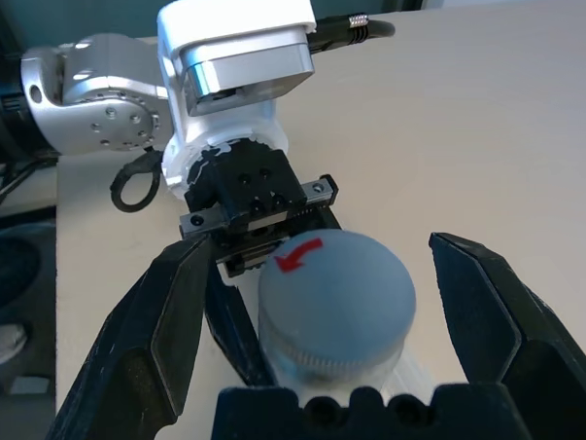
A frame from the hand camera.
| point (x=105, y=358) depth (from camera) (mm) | 75 |
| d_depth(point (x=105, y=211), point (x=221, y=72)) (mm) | 238 |
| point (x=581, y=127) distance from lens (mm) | 516 |
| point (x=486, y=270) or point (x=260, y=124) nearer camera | point (x=486, y=270) |
